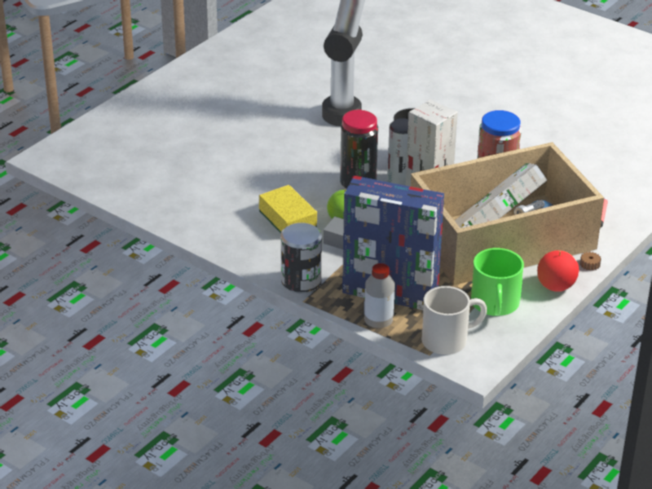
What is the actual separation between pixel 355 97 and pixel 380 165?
0.21m

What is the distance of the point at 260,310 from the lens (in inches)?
154.76

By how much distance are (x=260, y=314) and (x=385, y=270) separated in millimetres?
1125

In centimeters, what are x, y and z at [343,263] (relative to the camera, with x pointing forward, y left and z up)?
(292.3, -3.1, -3.4)

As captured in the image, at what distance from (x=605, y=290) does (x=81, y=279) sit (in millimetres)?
1291

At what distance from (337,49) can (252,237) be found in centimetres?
46.4

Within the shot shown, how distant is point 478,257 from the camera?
9.595ft

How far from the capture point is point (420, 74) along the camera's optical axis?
3582mm

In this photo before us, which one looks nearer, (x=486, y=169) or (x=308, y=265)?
(x=308, y=265)

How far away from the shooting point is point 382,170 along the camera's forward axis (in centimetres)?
328.2

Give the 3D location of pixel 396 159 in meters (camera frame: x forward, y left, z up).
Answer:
(3.192, -0.138, 0.167)

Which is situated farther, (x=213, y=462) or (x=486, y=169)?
(x=213, y=462)

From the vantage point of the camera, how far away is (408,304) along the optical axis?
293.0 cm

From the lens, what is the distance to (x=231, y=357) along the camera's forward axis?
3.79 meters

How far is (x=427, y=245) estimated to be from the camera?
284.0 centimetres

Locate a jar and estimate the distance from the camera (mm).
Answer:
(359, 146), 3150 mm

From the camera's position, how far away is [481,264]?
2.94 meters

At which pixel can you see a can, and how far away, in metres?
(301, 257), 2.911 metres

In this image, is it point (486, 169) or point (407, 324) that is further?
point (486, 169)
